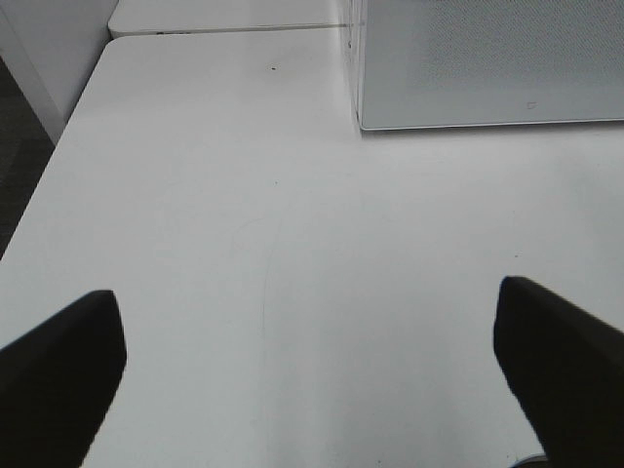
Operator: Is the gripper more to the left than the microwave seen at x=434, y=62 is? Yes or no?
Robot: yes
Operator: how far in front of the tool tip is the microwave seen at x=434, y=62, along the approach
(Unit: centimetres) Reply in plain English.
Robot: The remaining forward travel before the fingers are even with the microwave seen at x=434, y=62 is 38.7 centimetres.
